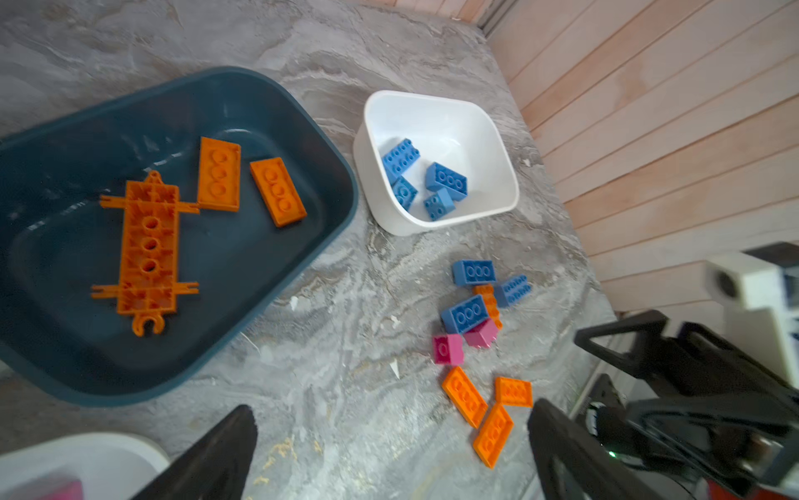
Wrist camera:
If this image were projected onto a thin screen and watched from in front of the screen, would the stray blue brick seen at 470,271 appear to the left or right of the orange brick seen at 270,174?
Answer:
Right.
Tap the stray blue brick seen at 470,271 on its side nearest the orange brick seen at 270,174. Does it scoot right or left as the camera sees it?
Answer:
Right.
